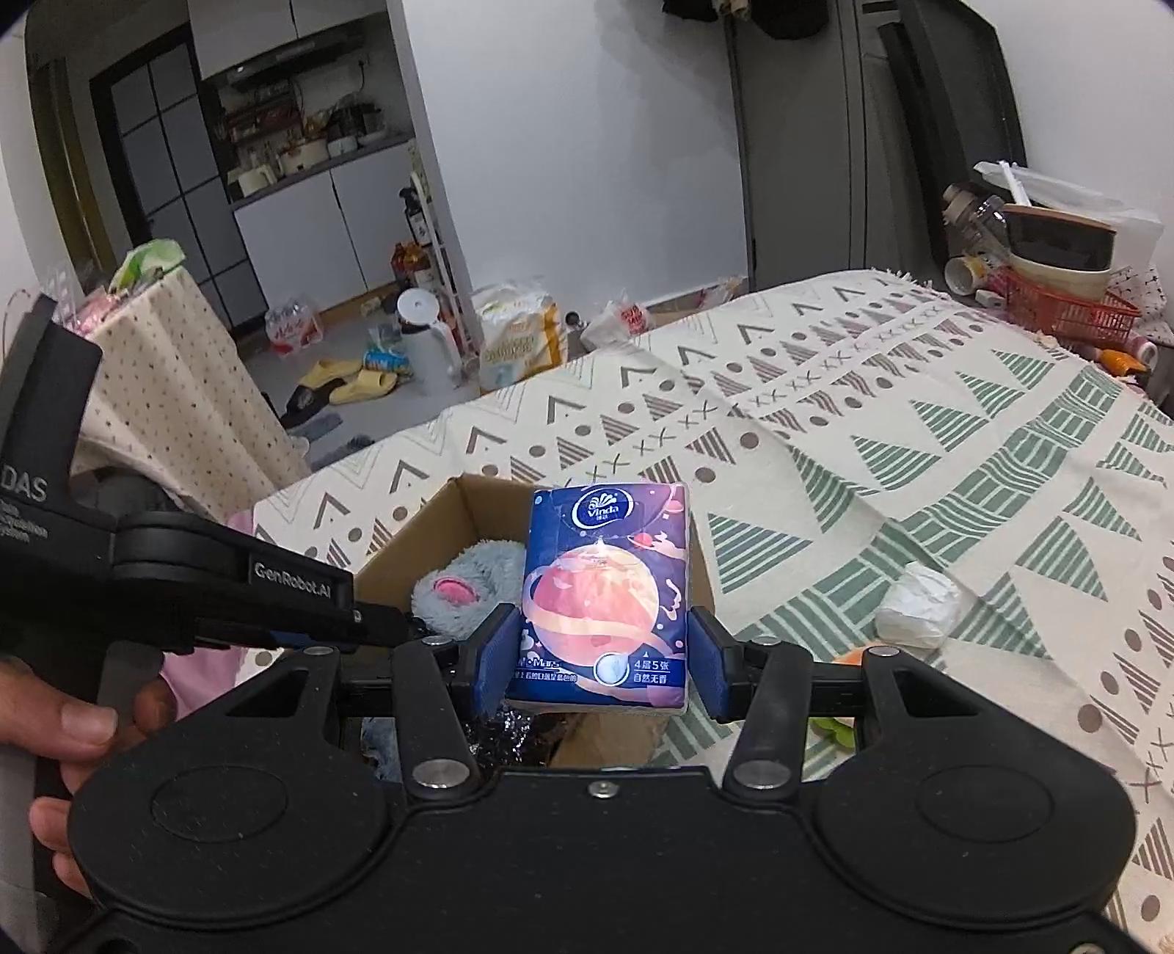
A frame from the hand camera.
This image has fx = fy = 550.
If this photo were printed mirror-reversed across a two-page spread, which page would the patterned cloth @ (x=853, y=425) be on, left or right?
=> left
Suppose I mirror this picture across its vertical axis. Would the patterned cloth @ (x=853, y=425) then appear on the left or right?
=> left
